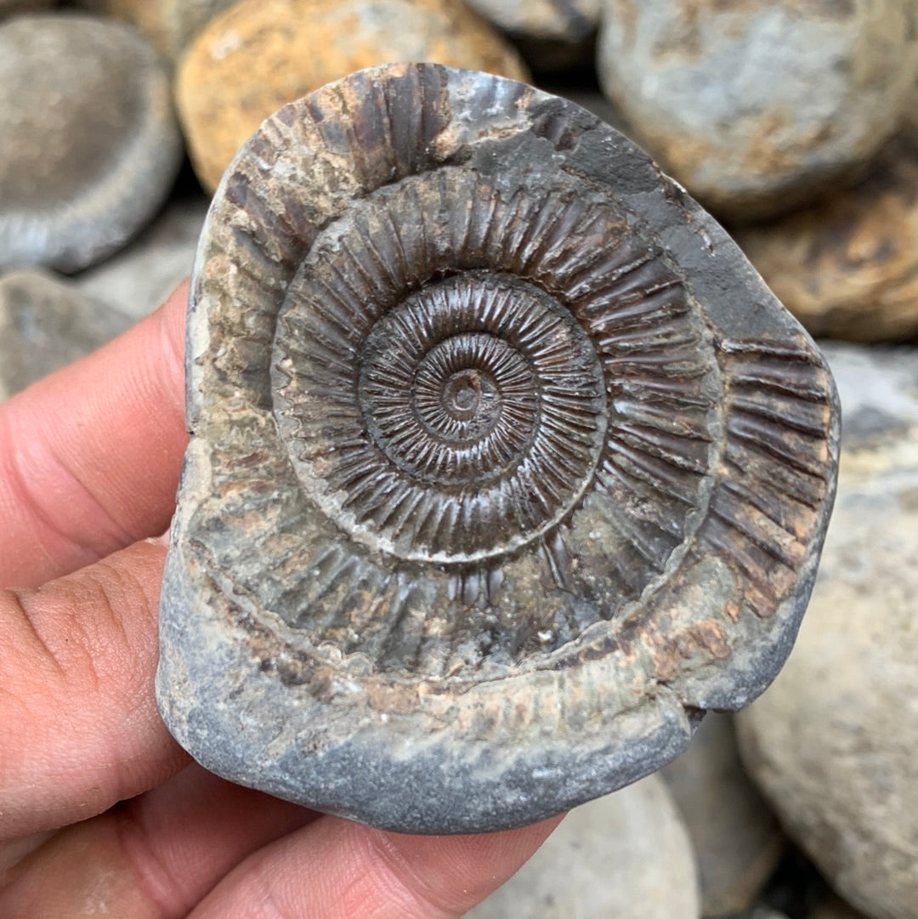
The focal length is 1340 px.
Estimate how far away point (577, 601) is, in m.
0.140
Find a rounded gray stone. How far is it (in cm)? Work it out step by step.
Position in the image: (505, 467)
Endpoints: (461, 831), (488, 76)
Apparent size = √((488 − 461)² + (831 − 76)²) = 755 px
Physical size ≈ 7.9 cm
Depth = focal length × physical size ÷ apparent size = 1340 × 7.9 ÷ 755 = 14.0 cm
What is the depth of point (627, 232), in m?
0.141
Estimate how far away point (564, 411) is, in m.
0.141
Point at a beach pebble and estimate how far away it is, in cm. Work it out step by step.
Position in the image: (150, 260)
Endpoints: (104, 303), (207, 202)
Apparent size = √((207 − 104)² + (303 − 202)²) = 144 px
Physical size ≈ 2.6 cm
Depth = focal length × physical size ÷ apparent size = 1340 × 2.6 ÷ 144 = 24.2 cm
